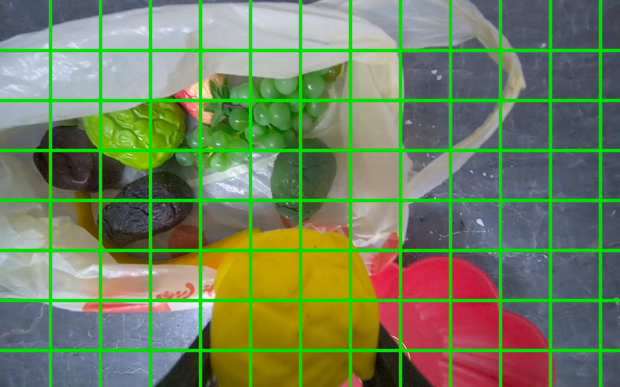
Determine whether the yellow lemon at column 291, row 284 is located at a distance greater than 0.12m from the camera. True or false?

False

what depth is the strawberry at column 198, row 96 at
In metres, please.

0.182m

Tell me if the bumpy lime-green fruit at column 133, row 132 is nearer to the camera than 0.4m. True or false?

True

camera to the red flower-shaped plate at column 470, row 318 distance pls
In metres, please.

0.205m

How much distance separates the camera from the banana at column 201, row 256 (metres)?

0.205m

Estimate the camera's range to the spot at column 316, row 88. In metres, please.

0.179m

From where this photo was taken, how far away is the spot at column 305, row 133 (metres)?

0.205m

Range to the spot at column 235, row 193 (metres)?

0.232m

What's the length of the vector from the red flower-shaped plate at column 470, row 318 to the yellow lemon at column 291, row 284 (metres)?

0.230m

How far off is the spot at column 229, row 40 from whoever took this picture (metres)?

0.117m

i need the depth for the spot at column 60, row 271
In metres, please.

0.160m

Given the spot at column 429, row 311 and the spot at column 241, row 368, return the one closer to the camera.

The spot at column 241, row 368

